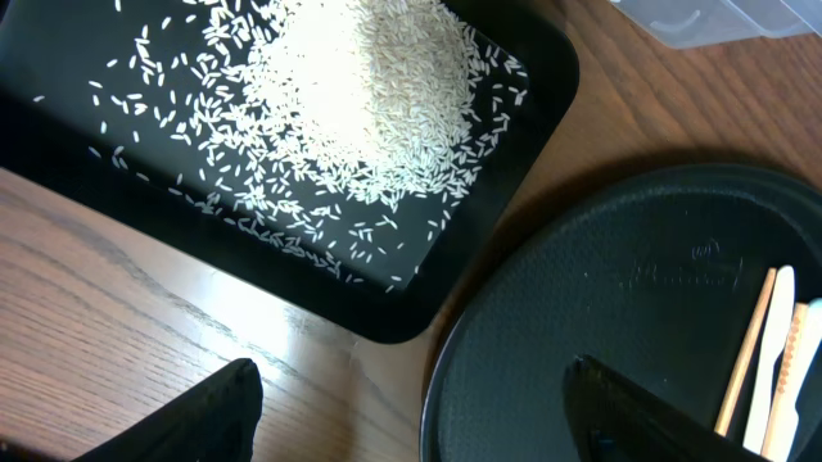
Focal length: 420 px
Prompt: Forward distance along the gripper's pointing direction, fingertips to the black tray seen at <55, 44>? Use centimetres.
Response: Estimated 15.6 centimetres.

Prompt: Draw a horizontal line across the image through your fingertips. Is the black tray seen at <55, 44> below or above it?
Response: The black tray seen at <55, 44> appears above the fingertips in the image.

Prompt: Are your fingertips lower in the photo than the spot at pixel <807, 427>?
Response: No.

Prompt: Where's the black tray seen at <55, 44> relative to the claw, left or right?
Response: It's left for the black tray seen at <55, 44>.

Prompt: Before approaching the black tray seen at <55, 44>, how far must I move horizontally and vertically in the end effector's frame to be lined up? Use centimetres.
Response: It's 17.9 centimetres left and 6.6 centimetres up.

